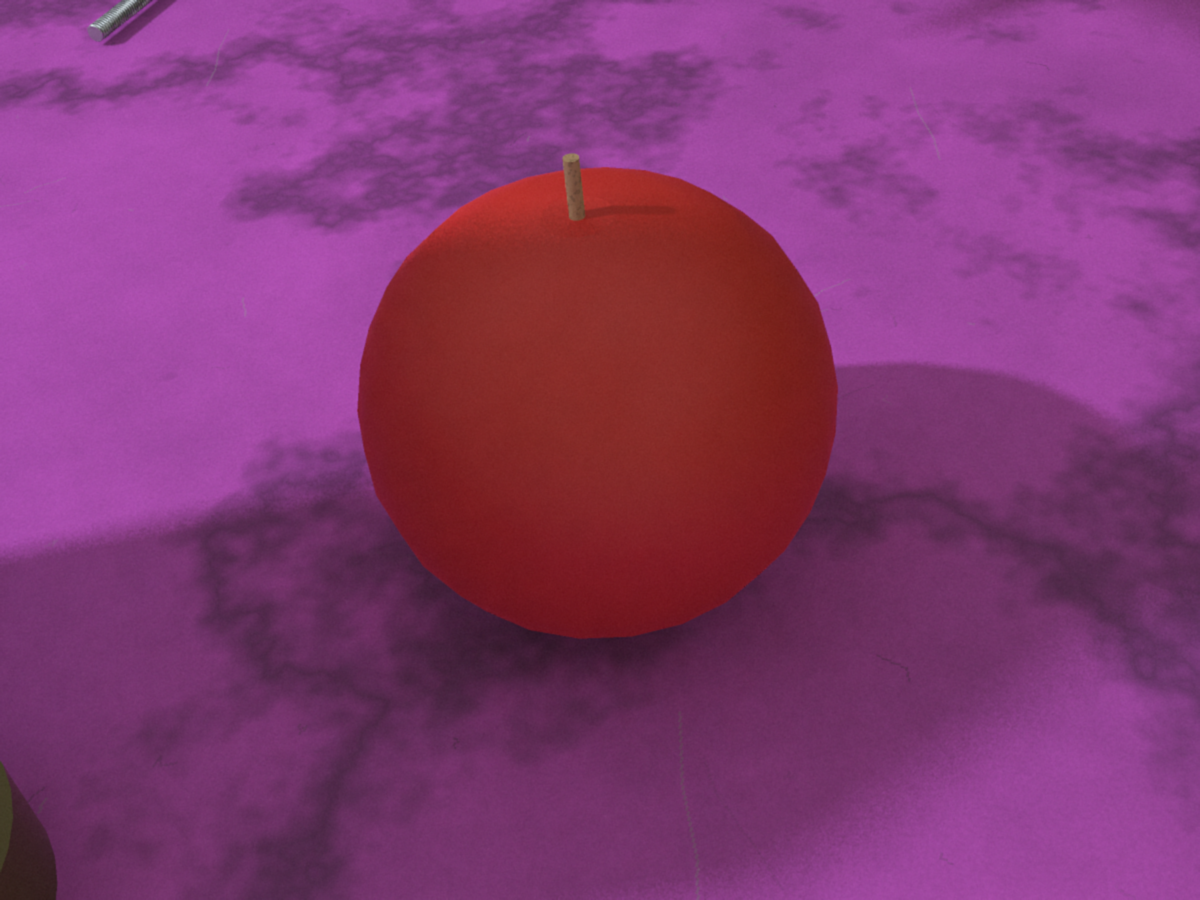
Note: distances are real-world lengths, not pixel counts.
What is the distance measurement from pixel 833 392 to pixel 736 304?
2.8 cm

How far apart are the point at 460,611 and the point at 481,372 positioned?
68 millimetres

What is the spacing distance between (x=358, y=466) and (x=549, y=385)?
0.325 ft

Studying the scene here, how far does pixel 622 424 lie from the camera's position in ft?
0.638

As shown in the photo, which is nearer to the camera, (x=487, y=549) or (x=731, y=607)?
(x=487, y=549)

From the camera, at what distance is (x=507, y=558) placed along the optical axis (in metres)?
0.206

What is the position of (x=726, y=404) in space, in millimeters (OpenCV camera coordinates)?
(18, -7, 199)

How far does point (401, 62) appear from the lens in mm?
419

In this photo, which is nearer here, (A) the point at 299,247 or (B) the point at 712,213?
(B) the point at 712,213

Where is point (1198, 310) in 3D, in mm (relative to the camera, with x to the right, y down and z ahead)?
(131, -31, 298)

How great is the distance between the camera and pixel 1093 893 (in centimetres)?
20.1

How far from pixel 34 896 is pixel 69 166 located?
0.799 feet

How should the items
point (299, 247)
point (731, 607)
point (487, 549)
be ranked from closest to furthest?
point (487, 549) < point (731, 607) < point (299, 247)

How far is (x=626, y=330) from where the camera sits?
0.196 metres

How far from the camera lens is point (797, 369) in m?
0.209

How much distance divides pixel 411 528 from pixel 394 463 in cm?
1.2

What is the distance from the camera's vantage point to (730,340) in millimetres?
201

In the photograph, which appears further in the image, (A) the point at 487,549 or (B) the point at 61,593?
(B) the point at 61,593

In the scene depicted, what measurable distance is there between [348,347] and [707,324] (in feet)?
0.448

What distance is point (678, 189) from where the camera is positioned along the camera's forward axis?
21.9 cm

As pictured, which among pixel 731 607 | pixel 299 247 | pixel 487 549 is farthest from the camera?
pixel 299 247

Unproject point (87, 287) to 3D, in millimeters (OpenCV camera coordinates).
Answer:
(-128, -41, 342)

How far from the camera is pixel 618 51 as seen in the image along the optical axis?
0.412m
